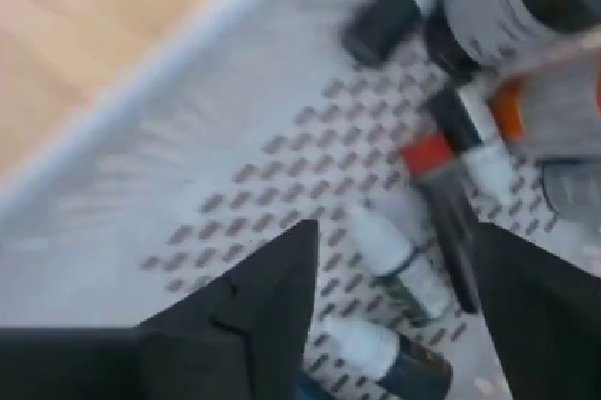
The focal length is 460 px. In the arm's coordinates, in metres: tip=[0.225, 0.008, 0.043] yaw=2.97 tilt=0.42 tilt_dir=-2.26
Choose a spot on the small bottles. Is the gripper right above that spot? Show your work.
Small bottles: pixel (393, 273)
Going straight down, the gripper lands at: (355, 210)
Gap right in the picture ≈ 0.012 m
Gap up in the picture ≈ -0.020 m
Picture right, in the arm's axes = (cos(yaw), sin(yaw)) = (cos(2.97), sin(2.97)) = (-0.985, 0.171)
Picture up, in the arm's axes = (-sin(yaw), cos(yaw)) = (-0.171, -0.985)
Move = gap right × picture right + gap up × picture up = 0.012 × (-0.985, 0.171) + (-0.020) × (-0.171, -0.985) = (-0.008, 0.022) m
New position = tip + move = (0.225, 0.008) + (-0.008, 0.022) = (0.217, 0.030) m
Distance to move = √((-0.008)² + 0.022²) = 0.023 m
Lined up (within 0.02 m)? 0.023 ≥ 0.02, so no
